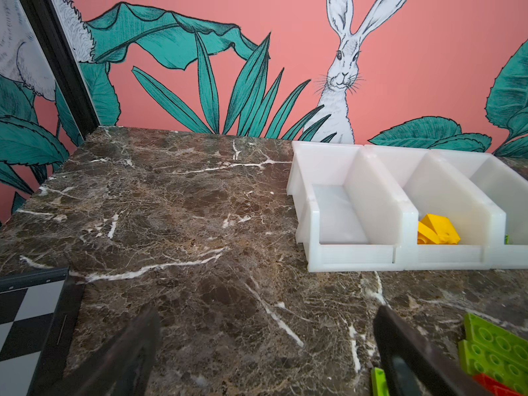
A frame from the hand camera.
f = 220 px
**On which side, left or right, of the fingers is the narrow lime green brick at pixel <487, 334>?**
right

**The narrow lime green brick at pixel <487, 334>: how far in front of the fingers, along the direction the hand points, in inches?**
3.4 in

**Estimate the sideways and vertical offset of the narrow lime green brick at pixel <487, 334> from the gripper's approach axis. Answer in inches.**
right: 9.6 in, down: 5.9 in

